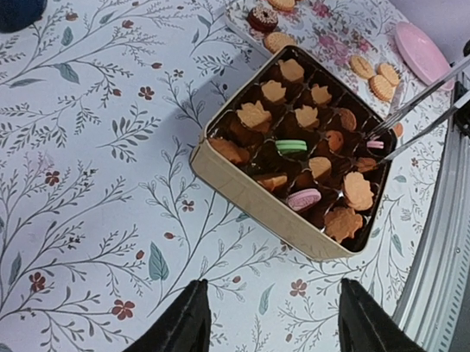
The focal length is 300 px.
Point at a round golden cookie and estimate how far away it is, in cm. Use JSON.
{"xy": [359, 65], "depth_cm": 45.8}
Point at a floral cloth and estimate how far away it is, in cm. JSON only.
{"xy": [114, 84], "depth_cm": 26.8}
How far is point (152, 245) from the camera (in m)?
0.22
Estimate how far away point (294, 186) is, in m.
0.27
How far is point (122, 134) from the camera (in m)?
0.25
